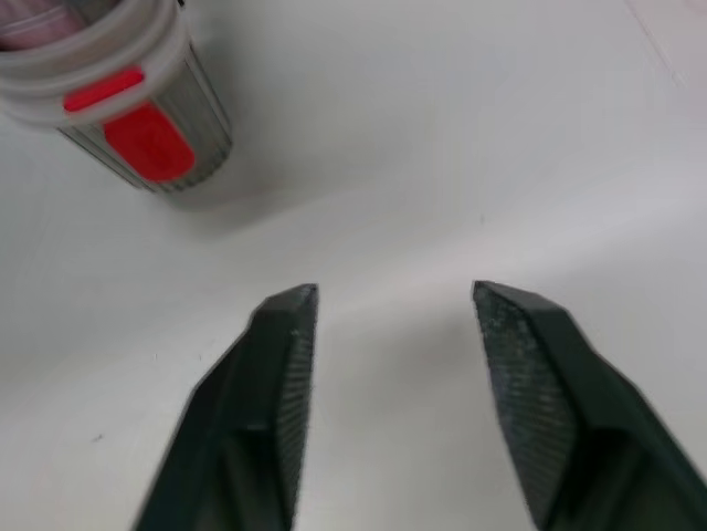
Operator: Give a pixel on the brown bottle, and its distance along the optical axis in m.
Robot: I don't see a brown bottle.
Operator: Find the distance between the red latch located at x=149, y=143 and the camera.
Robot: about 0.114 metres
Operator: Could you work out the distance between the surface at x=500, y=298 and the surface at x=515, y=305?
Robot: about 0.007 metres
